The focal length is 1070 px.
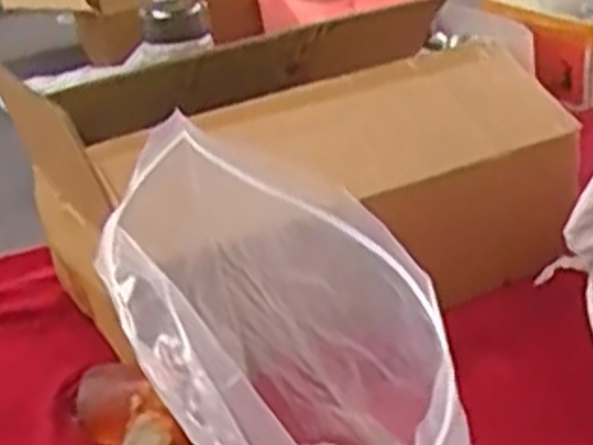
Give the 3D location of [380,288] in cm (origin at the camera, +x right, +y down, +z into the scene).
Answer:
(3.5, 2.8, 44.3)

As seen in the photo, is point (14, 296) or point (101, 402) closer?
point (101, 402)

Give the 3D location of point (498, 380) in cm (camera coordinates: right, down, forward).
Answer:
(13.3, 10.4, 69.7)

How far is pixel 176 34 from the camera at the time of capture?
40.81 inches

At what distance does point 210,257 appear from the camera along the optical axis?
555mm

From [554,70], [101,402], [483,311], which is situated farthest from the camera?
[554,70]

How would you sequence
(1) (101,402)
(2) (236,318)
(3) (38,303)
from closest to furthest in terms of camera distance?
(2) (236,318) → (1) (101,402) → (3) (38,303)

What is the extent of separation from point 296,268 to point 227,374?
0.191ft

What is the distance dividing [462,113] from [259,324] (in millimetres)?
281

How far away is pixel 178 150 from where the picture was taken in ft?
1.58

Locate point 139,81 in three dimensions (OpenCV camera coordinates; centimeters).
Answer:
(-12.0, -10.8, 81.4)

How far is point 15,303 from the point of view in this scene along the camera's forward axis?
93.3cm

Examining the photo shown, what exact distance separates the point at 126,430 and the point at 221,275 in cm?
14.4

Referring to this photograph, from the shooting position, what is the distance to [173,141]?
47.3cm

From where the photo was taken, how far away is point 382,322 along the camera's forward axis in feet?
1.52

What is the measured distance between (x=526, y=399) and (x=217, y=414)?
0.28 meters

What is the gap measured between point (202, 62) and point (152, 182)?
0.37 meters

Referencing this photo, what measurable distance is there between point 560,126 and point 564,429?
10.65 inches

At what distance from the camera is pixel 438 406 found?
0.38 m

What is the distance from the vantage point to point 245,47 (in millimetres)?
854

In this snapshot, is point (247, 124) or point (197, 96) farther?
point (197, 96)

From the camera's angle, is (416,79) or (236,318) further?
(416,79)

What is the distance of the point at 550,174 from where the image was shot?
79.9 cm
